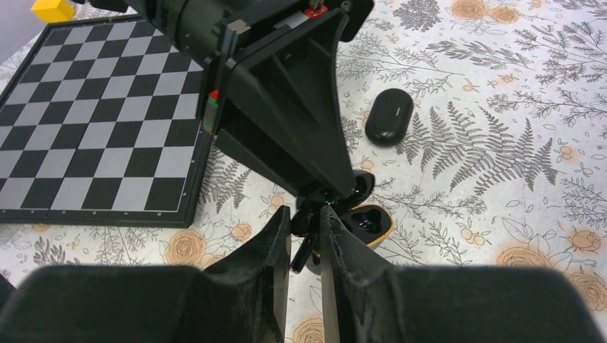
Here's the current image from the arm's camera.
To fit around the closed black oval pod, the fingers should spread 3.9 centimetres.
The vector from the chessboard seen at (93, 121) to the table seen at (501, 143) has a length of 44.0 centimetres.
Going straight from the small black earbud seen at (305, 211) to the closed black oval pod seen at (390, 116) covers 18.0 centimetres.
